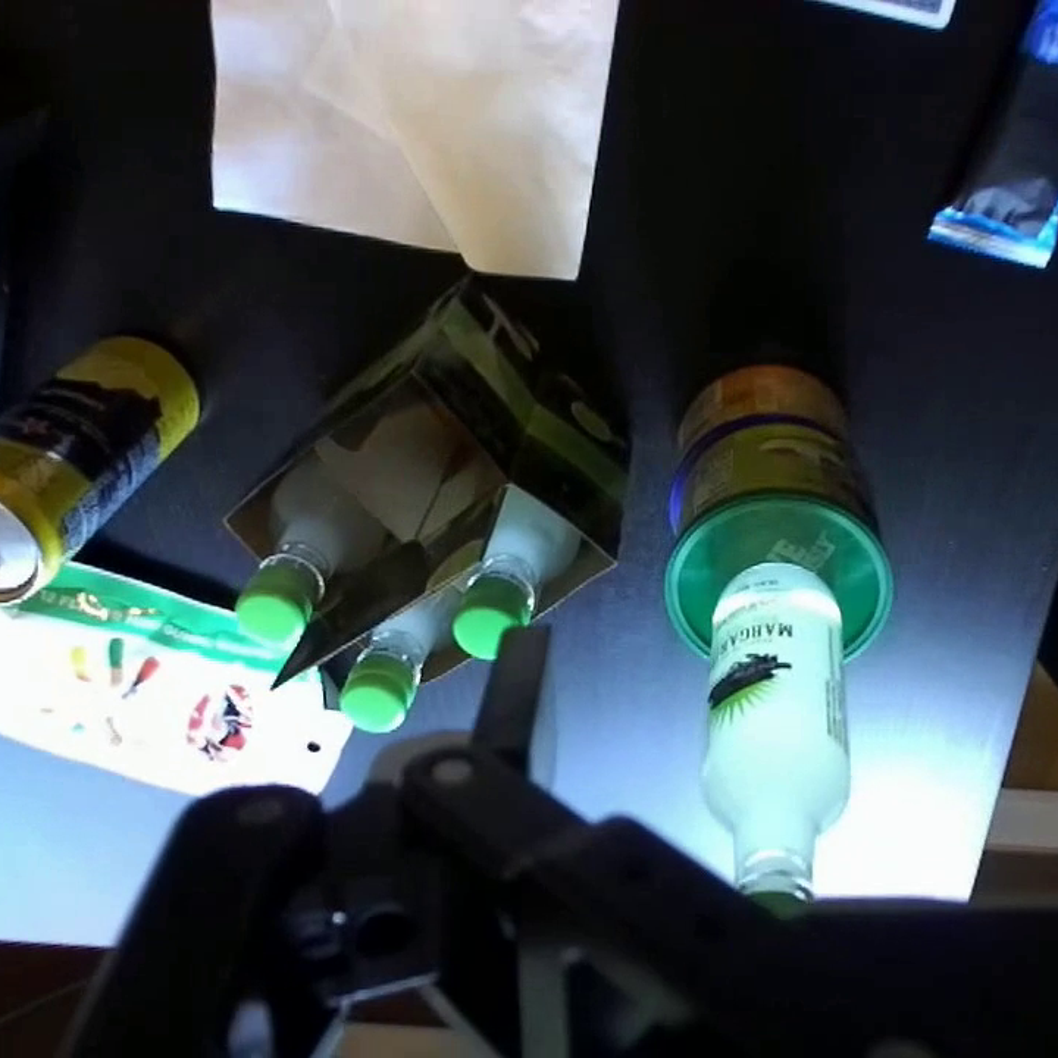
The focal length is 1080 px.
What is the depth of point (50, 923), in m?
0.736
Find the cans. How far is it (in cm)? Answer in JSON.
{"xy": [766, 441], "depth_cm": 42.9}
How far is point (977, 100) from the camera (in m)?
0.436
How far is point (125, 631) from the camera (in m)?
0.573
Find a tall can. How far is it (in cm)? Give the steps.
Location: (50, 469)
Endpoints: (7, 412), (96, 531)
Size in pixels = sqrt((96 - 7)^2 + (531 - 412)^2) = 149 px
Actual size ≈ 5.8 cm
Distance = focal length * actual size / size in pixels = 1080 * 5.8 / 149 = 42.0 cm
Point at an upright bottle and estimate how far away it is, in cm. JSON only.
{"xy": [775, 706], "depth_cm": 33.4}
